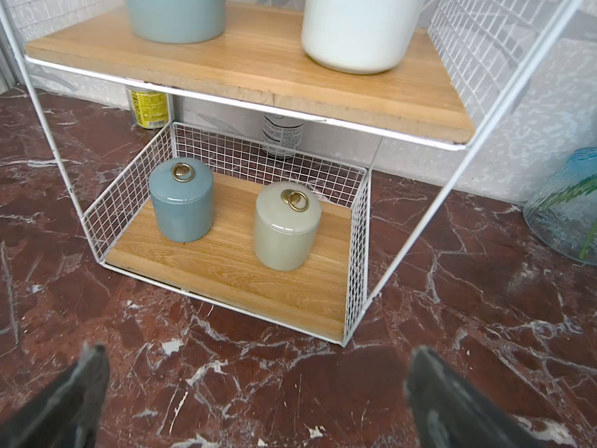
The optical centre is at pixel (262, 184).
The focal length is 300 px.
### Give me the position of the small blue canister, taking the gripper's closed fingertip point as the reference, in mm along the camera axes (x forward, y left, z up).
(248, 87, 34)

